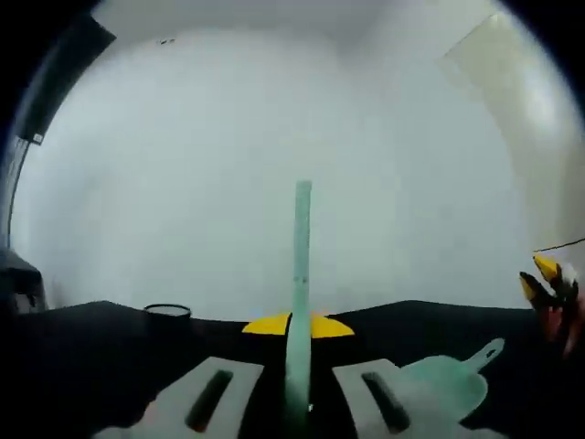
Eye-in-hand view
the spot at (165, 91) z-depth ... 543 millimeters.
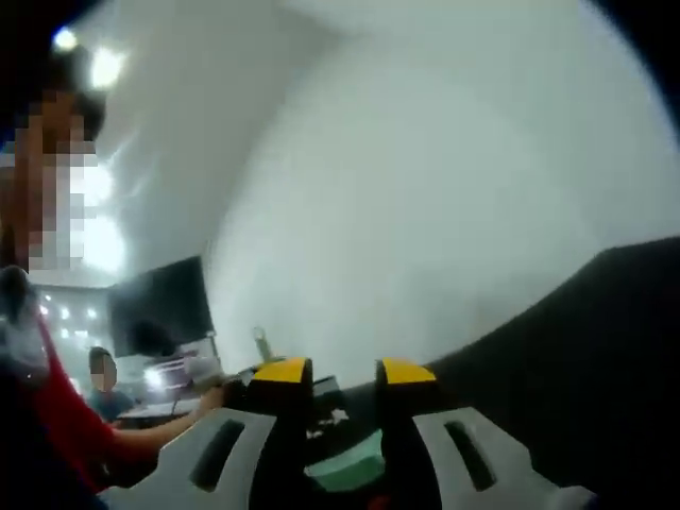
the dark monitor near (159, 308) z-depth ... 710 millimeters.
